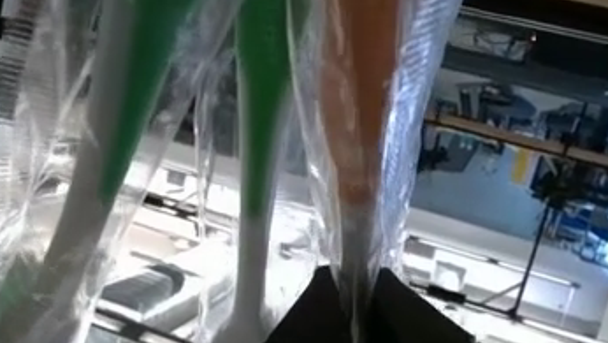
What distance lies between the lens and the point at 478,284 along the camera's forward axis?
3586mm

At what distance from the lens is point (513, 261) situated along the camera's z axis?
11.466 feet

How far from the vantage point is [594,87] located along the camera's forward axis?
2610 millimetres

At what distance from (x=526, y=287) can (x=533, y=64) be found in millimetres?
1528

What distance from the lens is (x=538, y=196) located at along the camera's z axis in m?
3.150

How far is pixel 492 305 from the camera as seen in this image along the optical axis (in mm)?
3602

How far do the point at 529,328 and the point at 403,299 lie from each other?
3907 millimetres

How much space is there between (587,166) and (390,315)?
3220 millimetres

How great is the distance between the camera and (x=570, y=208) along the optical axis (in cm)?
310.0

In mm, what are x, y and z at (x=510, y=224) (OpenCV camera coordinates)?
(1217, 312, 3319)

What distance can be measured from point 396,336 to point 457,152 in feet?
10.865

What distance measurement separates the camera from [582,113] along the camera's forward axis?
2812mm

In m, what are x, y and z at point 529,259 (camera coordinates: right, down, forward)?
(1.395, 0.544, 3.465)

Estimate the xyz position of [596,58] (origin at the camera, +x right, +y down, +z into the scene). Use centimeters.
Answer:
(134.1, -51.4, 259.5)

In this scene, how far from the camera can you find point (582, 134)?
2848 millimetres

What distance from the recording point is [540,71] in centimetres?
266.4

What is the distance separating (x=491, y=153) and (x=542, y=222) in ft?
1.658
